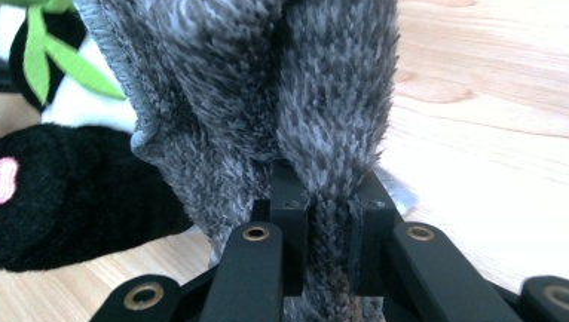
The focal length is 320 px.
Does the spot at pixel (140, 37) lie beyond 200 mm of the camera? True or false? False.
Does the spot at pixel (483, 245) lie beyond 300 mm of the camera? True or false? False.
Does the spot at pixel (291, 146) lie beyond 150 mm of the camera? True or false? False.
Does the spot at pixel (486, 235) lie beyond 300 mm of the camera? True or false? False.
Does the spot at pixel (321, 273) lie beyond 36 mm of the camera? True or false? True.
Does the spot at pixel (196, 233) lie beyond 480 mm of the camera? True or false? False.
